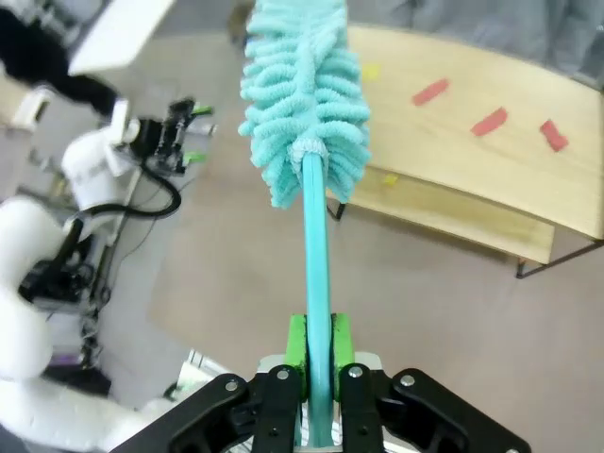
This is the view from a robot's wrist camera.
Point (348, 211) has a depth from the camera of 71.3 centimeters.
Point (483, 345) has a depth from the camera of 57.0 centimeters.
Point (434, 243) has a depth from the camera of 64.4 centimeters.
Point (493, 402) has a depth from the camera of 53.8 centimeters.
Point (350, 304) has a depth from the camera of 67.2 centimeters.
